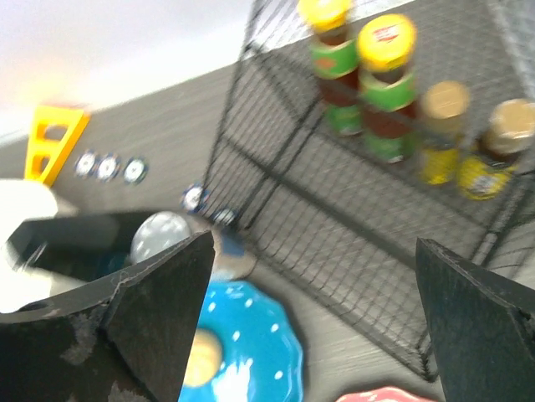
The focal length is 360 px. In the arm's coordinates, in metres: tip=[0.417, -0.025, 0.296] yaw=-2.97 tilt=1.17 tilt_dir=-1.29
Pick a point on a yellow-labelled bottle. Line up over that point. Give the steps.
Yellow-labelled bottle: pixel (446, 98)
Where the gripper would land: (374, 282)
Offset right in the image ≈ 0.070 m
Offset up in the image ≈ 0.112 m
Image right, in the arm's axes = (cos(yaw), sin(yaw)) = (cos(-2.97), sin(-2.97)) = (-0.985, -0.171)
Image up, in the arm's axes = (-sin(yaw), cos(yaw)) = (0.171, -0.985)
Move = offset right × image right + offset up × image up = 0.070 × (-0.985, -0.171) + 0.112 × (0.171, -0.985) = (-0.050, -0.122) m
New position = tip + move = (0.417, -0.025) + (-0.050, -0.122) = (0.367, -0.147) m
Length of the move = √((-0.050)² + (-0.122)²) = 0.132 m
Lined up already (within 0.02 m)? 0.132 ≥ 0.02, so no
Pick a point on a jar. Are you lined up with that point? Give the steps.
Jar: pixel (387, 33)
Where the gripper would land: (374, 282)
Offset right in the image ≈ 0.034 m
Offset up in the image ≈ 0.137 m
Image right, in the arm's axes = (cos(yaw), sin(yaw)) = (cos(-2.97), sin(-2.97)) = (-0.985, -0.171)
Image up, in the arm's axes = (-sin(yaw), cos(yaw)) = (0.171, -0.985)
Move = offset right × image right + offset up × image up = 0.034 × (-0.985, -0.171) + 0.137 × (0.171, -0.985) = (-0.010, -0.141) m
New position = tip + move = (0.417, -0.025) + (-0.010, -0.141) = (0.407, -0.166) m
Length of the move = √((-0.010)² + (-0.141)²) = 0.141 m
Lined up (within 0.02 m)? 0.141 ≥ 0.02, so no
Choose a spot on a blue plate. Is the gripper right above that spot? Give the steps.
Blue plate: pixel (259, 376)
Where the gripper would land: (374, 282)
Offset right in the image ≈ -0.132 m
Offset up in the image ≈ -0.104 m
Image right, in the arm's axes = (cos(yaw), sin(yaw)) = (cos(-2.97), sin(-2.97)) = (-0.985, -0.171)
Image up, in the arm's axes = (-sin(yaw), cos(yaw)) = (0.171, -0.985)
Move = offset right × image right + offset up × image up = -0.132 × (-0.985, -0.171) + (-0.104) × (0.171, -0.985) = (0.112, 0.125) m
New position = tip + move = (0.417, -0.025) + (0.112, 0.125) = (0.529, 0.100) m
Length of the move = √(0.112² + 0.125²) = 0.168 m
Lined up (within 0.02 m)? 0.168 ≥ 0.02, so no
